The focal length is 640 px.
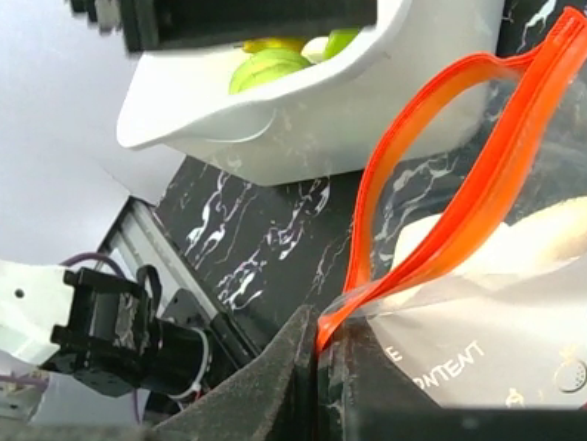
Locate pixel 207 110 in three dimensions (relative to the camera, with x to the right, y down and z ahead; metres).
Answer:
(-0.058, -0.076, 0.456)

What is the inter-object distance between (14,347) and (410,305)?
0.42 metres

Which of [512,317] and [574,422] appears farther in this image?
[512,317]

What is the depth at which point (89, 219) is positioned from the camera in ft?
2.74

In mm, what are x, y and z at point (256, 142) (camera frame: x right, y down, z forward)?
(-26, -57, 484)

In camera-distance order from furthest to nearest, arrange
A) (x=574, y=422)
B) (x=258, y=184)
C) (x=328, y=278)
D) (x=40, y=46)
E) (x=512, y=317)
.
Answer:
(x=40, y=46) → (x=258, y=184) → (x=328, y=278) → (x=512, y=317) → (x=574, y=422)

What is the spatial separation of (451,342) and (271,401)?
0.163 feet

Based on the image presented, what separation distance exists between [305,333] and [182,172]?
67.5 centimetres

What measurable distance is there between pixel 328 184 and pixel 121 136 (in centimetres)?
17.9

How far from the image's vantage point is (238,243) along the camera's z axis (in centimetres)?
63.5

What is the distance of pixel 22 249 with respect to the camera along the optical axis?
2.661ft

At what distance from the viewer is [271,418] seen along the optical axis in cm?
8.2

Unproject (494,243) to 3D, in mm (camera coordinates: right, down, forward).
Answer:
(42, 5, 131)

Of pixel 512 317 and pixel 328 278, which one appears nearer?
pixel 512 317

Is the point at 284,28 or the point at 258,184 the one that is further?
the point at 258,184

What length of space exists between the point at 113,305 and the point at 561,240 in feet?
1.43

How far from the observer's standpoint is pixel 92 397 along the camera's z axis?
0.73m

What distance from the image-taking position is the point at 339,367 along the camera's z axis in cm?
10.5

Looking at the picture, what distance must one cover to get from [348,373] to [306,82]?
0.30 m

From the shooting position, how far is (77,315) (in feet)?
1.62

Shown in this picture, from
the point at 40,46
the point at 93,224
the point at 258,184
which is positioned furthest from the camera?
the point at 93,224

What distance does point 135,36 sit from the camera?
0.662 feet

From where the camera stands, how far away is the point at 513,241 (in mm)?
131
